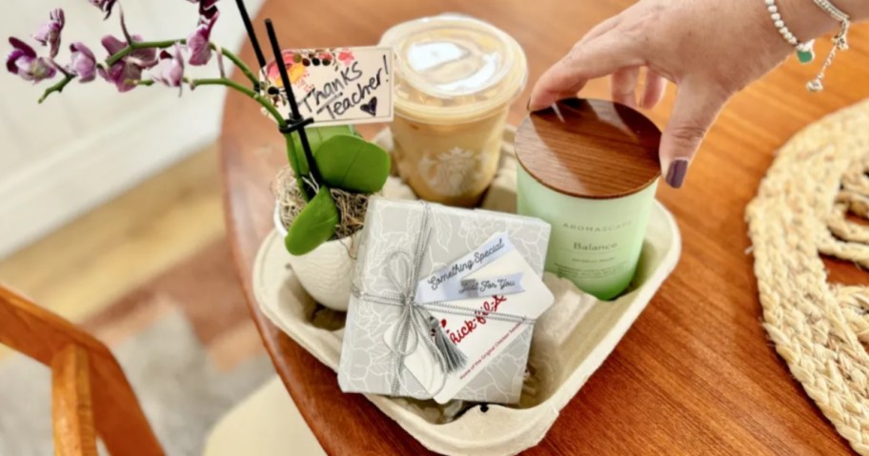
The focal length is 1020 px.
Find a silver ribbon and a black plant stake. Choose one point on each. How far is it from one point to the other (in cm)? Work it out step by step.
Silver ribbon: at (416, 310), depth ~ 63.0 cm
Black plant stake: at (291, 97), depth ~ 58.1 cm
Difference in the image plane ~ 14.4 cm
Depth difference = 63.0 - 58.1 = 4.9 cm
Total distance = sqrt(difference in the image plane**2 + depth difference**2) = sqrt(14.4**2 + 4.9**2) = 15.2 cm
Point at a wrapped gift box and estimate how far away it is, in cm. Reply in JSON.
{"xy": [437, 254], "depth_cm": 63.1}
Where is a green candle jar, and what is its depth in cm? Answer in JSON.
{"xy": [590, 188], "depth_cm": 62.9}
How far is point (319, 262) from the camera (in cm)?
66.4
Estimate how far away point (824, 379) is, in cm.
65.0
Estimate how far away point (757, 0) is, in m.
0.634
